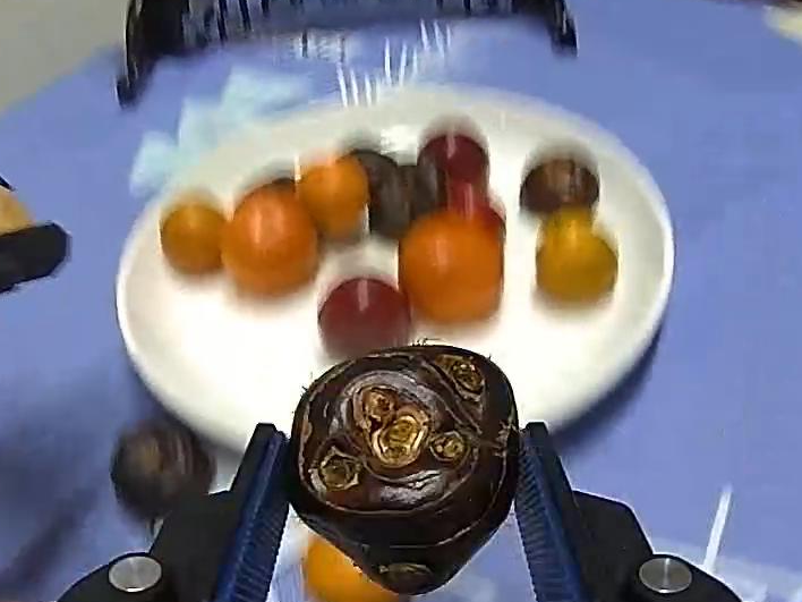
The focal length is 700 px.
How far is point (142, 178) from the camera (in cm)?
45.5
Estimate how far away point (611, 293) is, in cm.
30.0
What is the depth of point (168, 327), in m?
0.310
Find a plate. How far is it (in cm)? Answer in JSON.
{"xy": [225, 362], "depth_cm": 30.3}
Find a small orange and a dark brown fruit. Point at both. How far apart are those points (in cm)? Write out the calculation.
Small orange: at (270, 238), depth ≈ 31.3 cm
Dark brown fruit: at (559, 183), depth ≈ 34.0 cm
Offset across the image ≈ 14.1 cm
Depth offset = 34.0 - 31.3 = 2.7 cm
Distance = sqrt(offset across the image^2 + depth offset^2) = sqrt(14.1^2 + 2.7^2) = 14.4 cm
